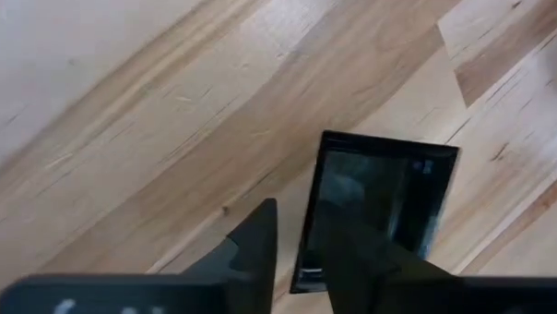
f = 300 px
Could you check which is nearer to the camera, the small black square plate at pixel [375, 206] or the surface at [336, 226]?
The surface at [336, 226].

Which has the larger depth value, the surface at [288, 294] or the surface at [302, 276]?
The surface at [288, 294].

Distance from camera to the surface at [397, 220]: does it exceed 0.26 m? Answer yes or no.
No.

